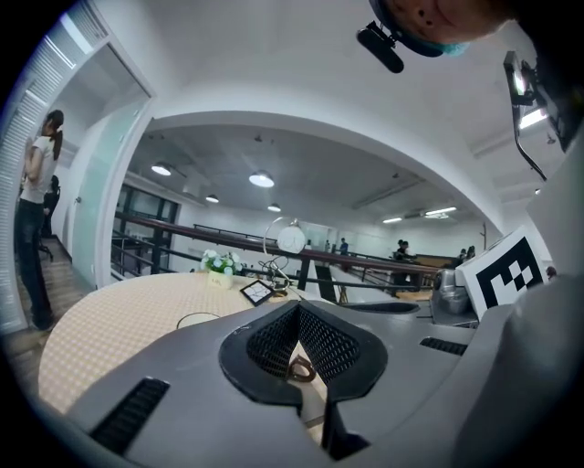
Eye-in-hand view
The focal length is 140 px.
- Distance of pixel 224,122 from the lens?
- 110.1 cm
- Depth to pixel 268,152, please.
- 296.9 cm
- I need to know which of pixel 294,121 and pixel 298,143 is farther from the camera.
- pixel 298,143
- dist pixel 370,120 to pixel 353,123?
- 23.5 cm
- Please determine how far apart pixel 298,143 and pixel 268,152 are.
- 80.6 cm
